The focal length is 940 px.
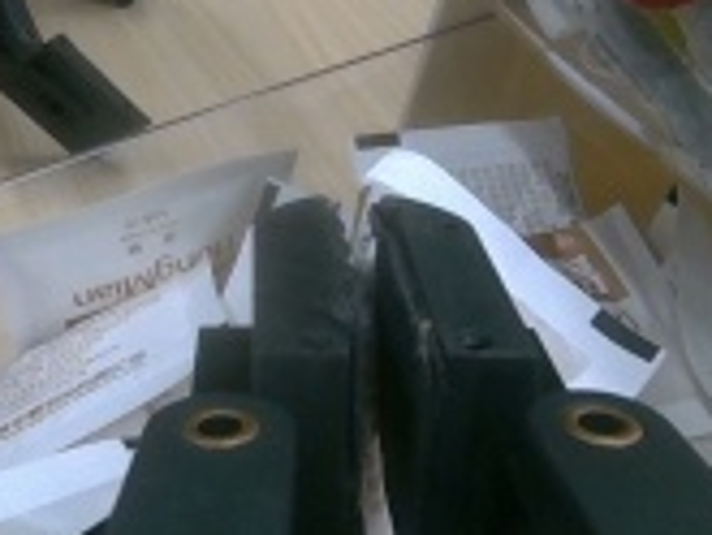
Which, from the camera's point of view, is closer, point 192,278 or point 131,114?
point 192,278

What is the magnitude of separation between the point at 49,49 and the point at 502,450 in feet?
0.683

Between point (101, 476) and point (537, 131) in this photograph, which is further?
point (537, 131)

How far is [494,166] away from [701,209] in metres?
0.042

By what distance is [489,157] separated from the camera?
208 mm

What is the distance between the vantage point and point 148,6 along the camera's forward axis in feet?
1.150

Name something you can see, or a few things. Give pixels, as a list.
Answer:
- white sachet (485, 248)

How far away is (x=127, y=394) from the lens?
16.2cm

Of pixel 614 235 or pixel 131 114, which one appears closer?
pixel 614 235

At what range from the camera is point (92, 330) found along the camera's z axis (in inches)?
7.21

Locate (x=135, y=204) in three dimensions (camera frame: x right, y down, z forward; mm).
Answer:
(-45, -13, 188)

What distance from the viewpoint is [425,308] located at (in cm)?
8.5

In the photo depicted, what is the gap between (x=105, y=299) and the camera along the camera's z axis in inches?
7.80

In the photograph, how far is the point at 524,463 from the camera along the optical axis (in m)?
0.074

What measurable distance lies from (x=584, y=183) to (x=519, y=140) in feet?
0.055

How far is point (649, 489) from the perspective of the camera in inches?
2.61

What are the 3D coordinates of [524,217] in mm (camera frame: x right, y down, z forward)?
(35, -11, 201)

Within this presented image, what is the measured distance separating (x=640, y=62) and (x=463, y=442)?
9.2cm
